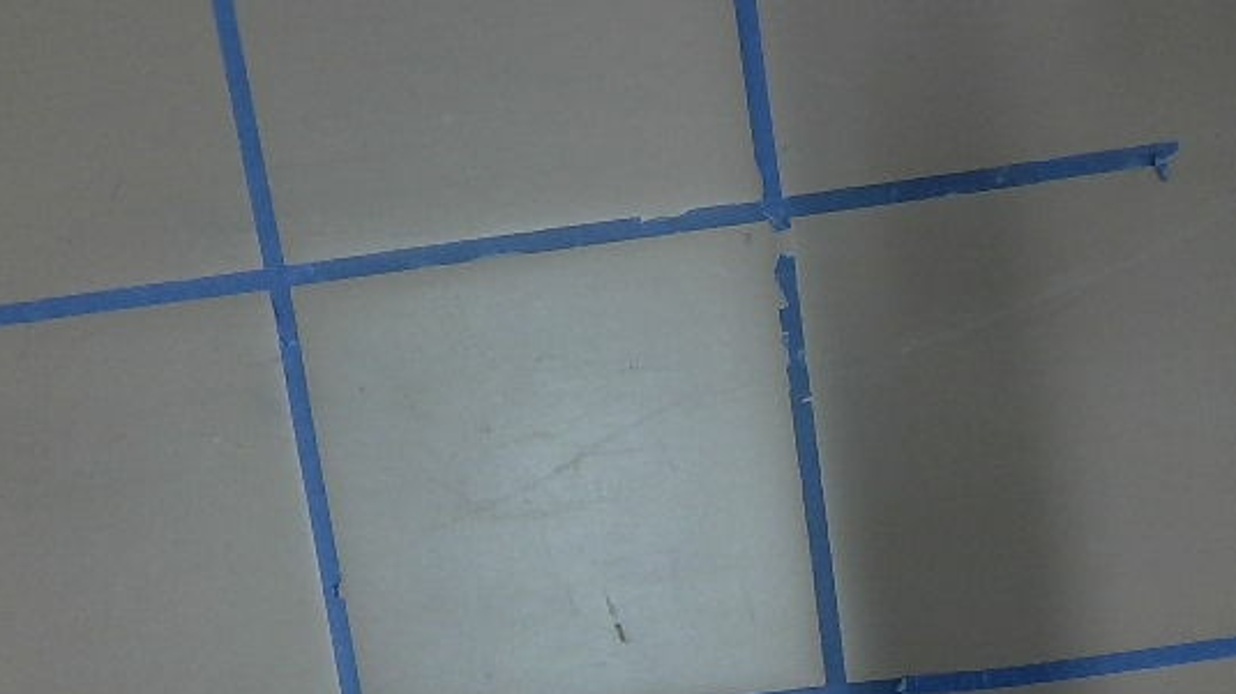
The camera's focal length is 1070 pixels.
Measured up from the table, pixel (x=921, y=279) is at 0.0 inches.
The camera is 19.7 inches above the table.
